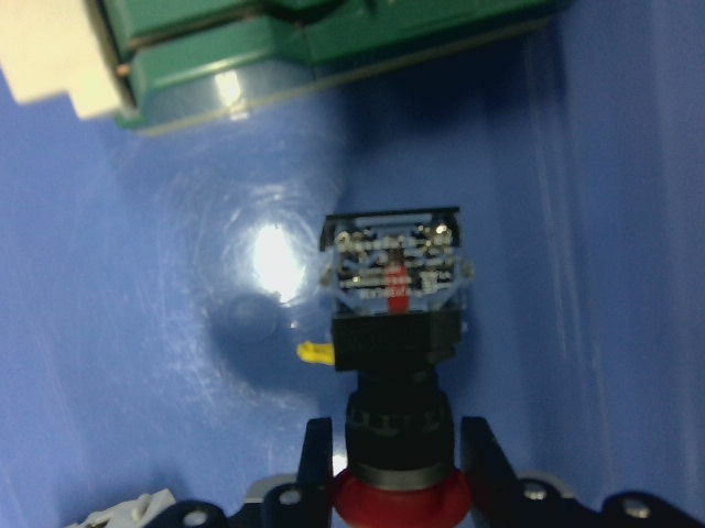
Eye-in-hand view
Taking depth into account, pixel (523, 277) and pixel (24, 457) are 17.3 cm apart.
Along the camera's viewing axis, pixel (523, 277) is 16.0 cm out.
Pixel (521, 146) appears at a camera distance of 15.2 cm.
From where the picture was taken, pixel (24, 457) is about 16.8 cm away.
Pixel (442, 101) appears at a camera distance of 15.0 cm.
